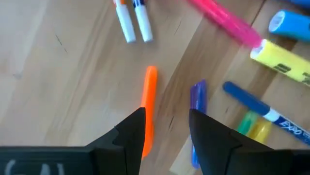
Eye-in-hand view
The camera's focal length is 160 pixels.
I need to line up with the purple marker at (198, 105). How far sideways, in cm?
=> 2.9 centimeters to the right, approximately.
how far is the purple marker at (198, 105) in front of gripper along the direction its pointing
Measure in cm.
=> 3.7 centimeters ahead.
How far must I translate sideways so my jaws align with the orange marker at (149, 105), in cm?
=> 1.7 centimeters to the left, more or less.
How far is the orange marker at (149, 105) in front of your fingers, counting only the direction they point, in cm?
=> 3.8 centimeters more.
